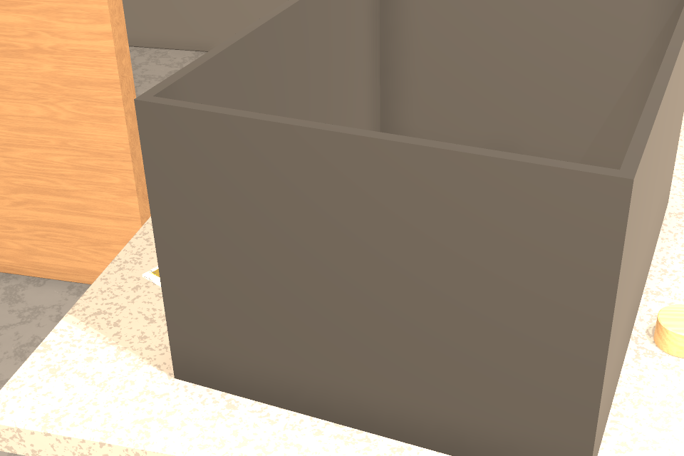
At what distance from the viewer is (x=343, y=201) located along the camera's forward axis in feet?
1.823

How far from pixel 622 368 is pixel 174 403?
12.80 inches

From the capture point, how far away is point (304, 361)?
63.2cm

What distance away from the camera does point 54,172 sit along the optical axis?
188.4 cm

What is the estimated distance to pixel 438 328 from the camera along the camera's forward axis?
0.573m

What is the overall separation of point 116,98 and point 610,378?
4.432 ft

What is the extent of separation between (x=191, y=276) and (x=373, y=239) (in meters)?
0.145

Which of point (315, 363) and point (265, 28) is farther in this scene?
point (265, 28)

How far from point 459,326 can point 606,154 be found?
0.397 m

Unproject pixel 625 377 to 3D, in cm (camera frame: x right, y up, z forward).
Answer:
(20.5, -10.8, 68.2)

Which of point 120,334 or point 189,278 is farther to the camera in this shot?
point 120,334

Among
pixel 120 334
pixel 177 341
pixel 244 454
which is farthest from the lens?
pixel 120 334

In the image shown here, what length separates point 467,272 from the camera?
0.544 meters

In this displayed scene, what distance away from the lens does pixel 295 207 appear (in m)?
0.572

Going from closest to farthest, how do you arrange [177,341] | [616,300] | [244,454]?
[616,300]
[244,454]
[177,341]

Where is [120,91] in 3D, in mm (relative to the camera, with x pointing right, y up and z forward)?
(-411, 253, 1751)

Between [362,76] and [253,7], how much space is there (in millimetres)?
2304

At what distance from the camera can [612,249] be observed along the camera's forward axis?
1.641 feet

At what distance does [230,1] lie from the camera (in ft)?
10.257

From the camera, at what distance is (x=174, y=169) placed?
59.7 centimetres

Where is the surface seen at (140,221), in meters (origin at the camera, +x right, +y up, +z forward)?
(-0.404, 0.012, 1.892)

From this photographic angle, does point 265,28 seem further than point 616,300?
Yes

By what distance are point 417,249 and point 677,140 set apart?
40.7cm
